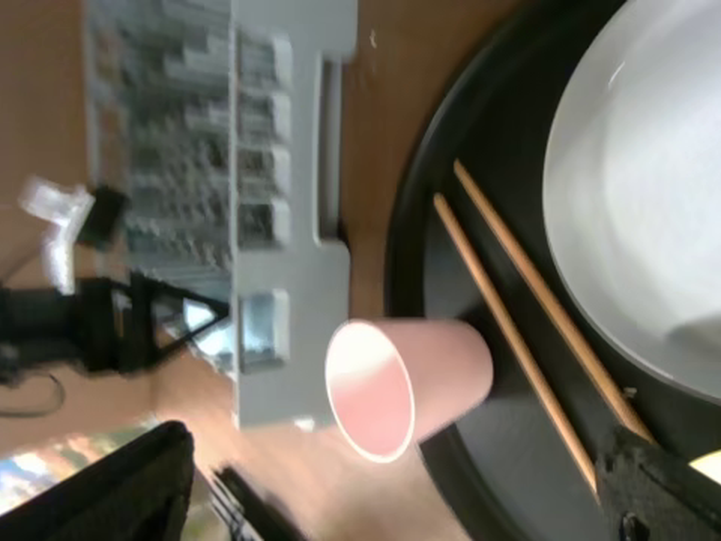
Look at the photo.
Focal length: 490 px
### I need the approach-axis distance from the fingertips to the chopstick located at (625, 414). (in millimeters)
124 mm

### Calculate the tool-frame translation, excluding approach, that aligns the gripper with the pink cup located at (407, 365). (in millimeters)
7 mm to the right, 80 mm down

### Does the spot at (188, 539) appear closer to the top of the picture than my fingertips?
no

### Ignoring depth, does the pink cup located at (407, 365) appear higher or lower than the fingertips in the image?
higher

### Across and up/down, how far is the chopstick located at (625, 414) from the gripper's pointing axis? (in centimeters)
11.8 cm to the right, 9.9 cm down

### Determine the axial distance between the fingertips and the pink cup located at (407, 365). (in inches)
5.5 in

